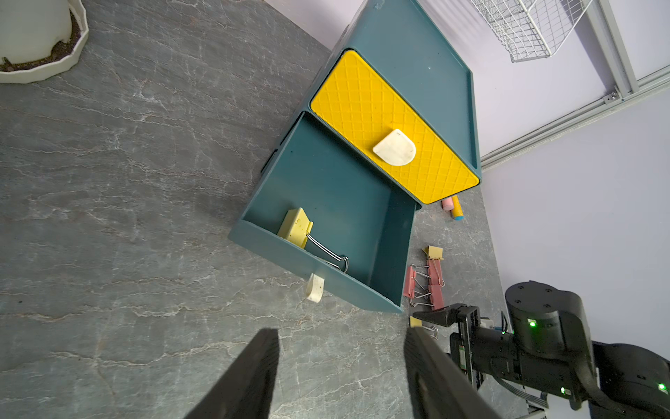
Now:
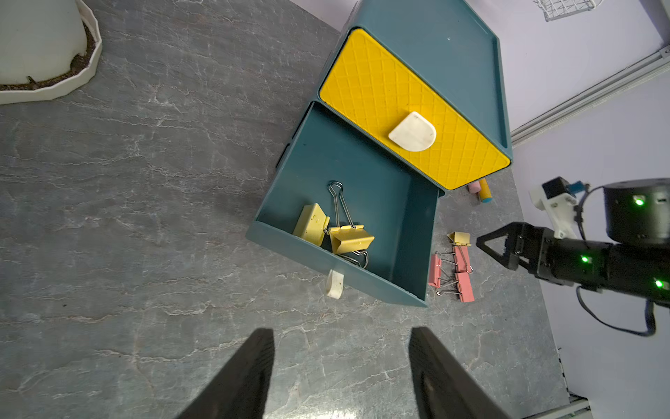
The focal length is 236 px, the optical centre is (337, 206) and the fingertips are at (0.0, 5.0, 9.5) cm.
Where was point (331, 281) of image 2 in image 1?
[312, 284]
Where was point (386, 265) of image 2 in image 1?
[365, 272]
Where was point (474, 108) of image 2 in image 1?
[450, 131]
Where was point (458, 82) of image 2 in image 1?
[436, 107]
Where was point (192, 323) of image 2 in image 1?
[163, 326]
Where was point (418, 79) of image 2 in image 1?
[402, 100]
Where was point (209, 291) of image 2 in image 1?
[184, 293]
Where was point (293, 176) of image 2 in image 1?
[279, 181]
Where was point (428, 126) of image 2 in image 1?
[409, 144]
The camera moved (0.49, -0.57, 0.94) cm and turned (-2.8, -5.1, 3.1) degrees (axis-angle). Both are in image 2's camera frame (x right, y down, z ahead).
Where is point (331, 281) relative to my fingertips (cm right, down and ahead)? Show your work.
Match in image 1: (312, 284)
Lens distortion: small
With the camera's turn undone = (312, 284) rotated by (2.8, 5.1, -3.1) degrees = (337, 272)
Shift in y = 272 - 281 = -9 px, too small to triangulate
Estimated depth: about 21.9 cm
Right of the camera: about -0.5 cm
Down from the camera: about 6.5 cm
Offset = (right, down, depth) - fingertips = (-0.5, 6.5, 21.9) - (0.0, 5.0, 9.5) = (-0.5, 1.5, 12.4) cm
Is that point where the fingertips would close? no
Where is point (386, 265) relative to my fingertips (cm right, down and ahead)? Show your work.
Match in image 1: (365, 272)
Lens distortion: small
With the camera's turn undone = (365, 272) rotated by (2.8, 5.1, -3.1) degrees = (389, 258)
Shift in y = 258 - 265 = -7 px, too small to triangulate
Estimated depth: about 29.8 cm
Right of the camera: about 6.2 cm
Down from the camera: about 6.9 cm
Offset = (right, down, depth) - fingertips = (6.2, 6.9, 29.8) - (0.0, 5.0, 9.5) = (6.2, 1.9, 20.3) cm
Is that point where the fingertips would close? no
